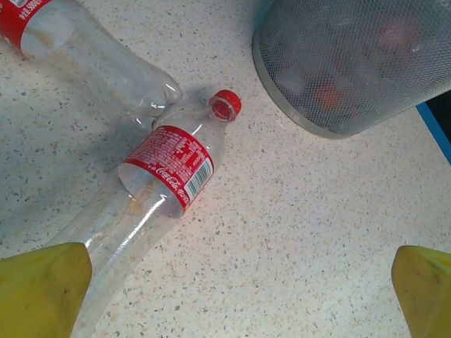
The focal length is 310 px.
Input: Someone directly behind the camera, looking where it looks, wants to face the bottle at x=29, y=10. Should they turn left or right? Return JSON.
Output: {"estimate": "left"}
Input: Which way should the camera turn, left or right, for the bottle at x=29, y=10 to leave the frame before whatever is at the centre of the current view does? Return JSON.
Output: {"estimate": "right"}
